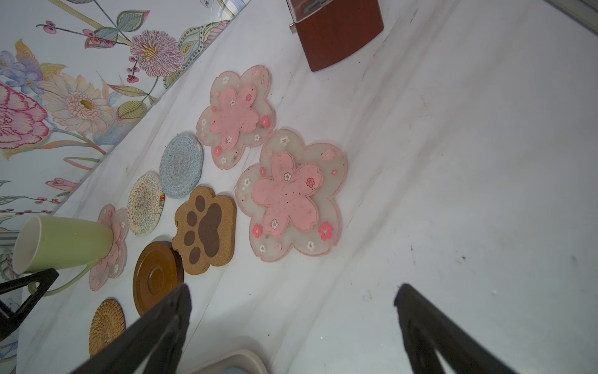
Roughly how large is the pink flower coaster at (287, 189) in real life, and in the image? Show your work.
Real span ≈ 14.0 cm
Edge pixels: (283, 256), (295, 134)
Span in the image = sqrt((295 - 283)^2 + (256 - 134)^2) = 123 px
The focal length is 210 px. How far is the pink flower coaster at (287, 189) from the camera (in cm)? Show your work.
Depth = focal length * real span / span in the image = 210 * 14.0 / 123 = 23.9 cm
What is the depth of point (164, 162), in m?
0.373
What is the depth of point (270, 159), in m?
0.277
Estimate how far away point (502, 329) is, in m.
0.156
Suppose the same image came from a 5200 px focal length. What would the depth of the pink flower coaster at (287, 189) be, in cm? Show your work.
Depth = focal length * real span / span in the image = 5200 * 14.0 / 123 = 591.9 cm
